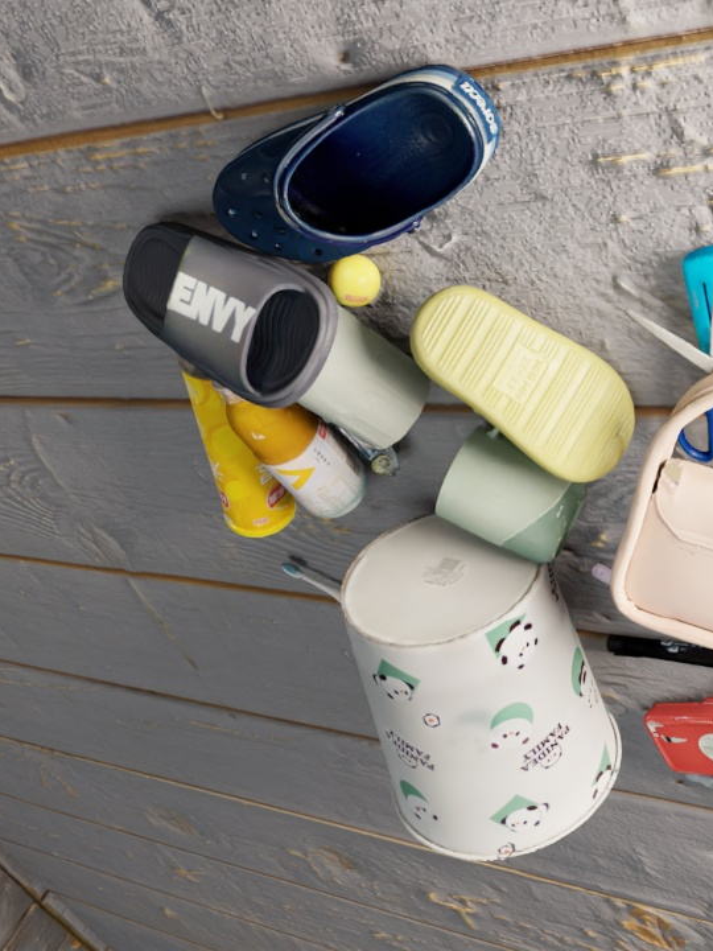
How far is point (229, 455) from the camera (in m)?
1.100
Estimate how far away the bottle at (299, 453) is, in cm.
106.8
